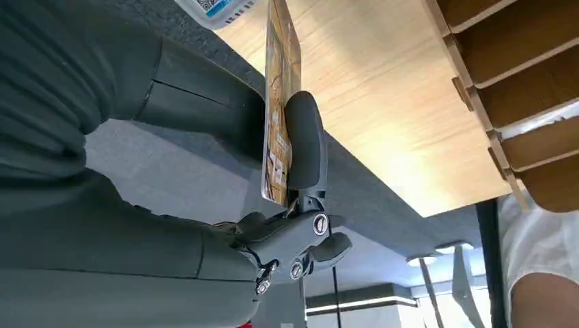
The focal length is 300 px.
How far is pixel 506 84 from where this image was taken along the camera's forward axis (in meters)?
0.14

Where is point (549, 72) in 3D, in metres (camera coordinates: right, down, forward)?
(0.118, -0.043, 0.133)

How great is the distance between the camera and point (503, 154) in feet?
0.47

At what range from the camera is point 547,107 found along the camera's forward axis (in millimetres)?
128

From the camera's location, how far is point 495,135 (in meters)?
0.14

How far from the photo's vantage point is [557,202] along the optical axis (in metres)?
0.15

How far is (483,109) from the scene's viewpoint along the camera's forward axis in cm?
13.4

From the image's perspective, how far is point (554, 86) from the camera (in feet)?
0.42

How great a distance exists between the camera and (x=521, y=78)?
140 mm

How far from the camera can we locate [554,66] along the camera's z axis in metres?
0.13
